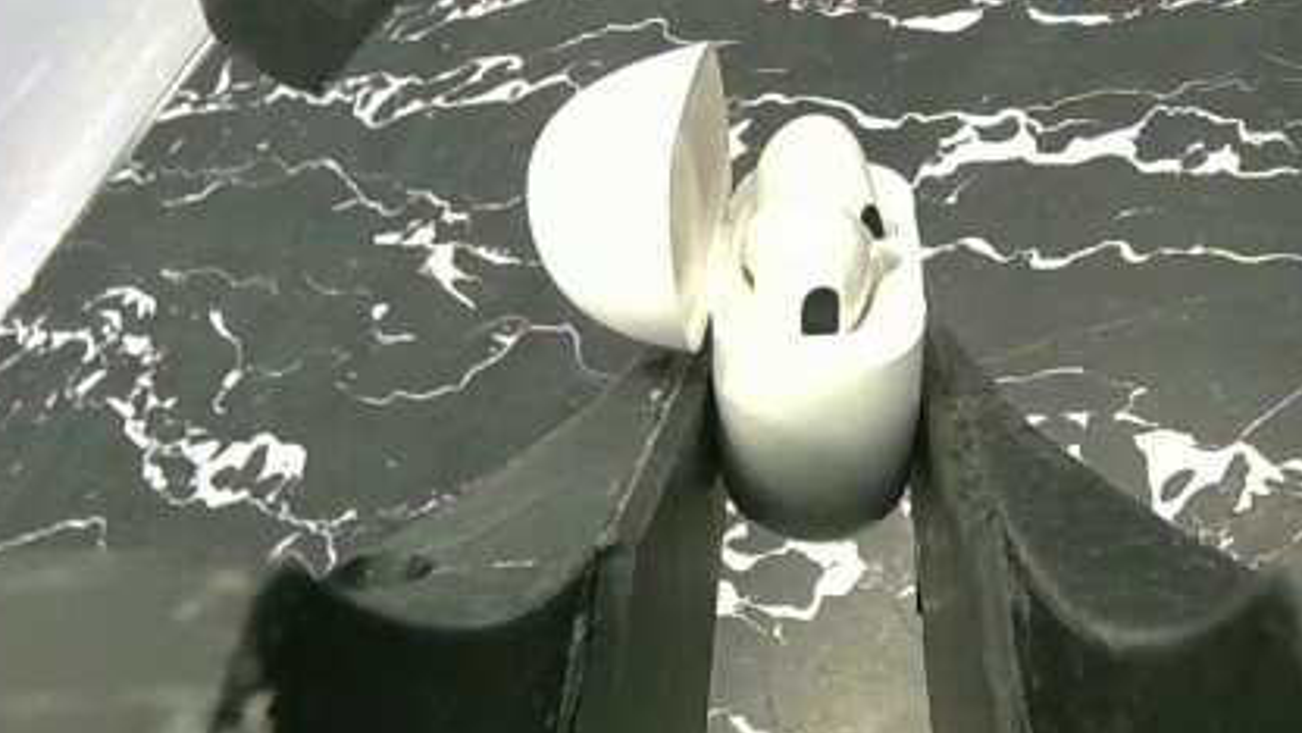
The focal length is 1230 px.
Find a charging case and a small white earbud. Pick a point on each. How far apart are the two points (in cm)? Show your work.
Charging case: pixel (640, 211), depth ≈ 11.0 cm
Small white earbud: pixel (812, 270), depth ≈ 11.4 cm
Difference across the image ≈ 1.6 cm
Depth difference = 11.4 − 11.0 = 0.4 cm
Straight-line distance = √(difference across the image² + depth difference²) = √(1.6² + 0.4²) = 1.6 cm
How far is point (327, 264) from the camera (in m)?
0.43
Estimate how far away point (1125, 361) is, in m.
0.30
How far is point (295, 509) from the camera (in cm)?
36.6
